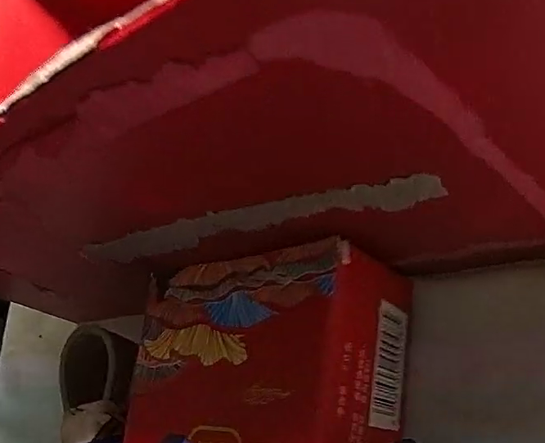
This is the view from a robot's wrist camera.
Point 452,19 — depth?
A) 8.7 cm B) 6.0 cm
A
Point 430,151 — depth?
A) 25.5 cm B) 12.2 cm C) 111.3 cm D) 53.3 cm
B
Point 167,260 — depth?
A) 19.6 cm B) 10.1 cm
A
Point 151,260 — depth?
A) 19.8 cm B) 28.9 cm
A
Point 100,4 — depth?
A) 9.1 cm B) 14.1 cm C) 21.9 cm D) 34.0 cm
D
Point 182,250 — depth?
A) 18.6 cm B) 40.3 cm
A
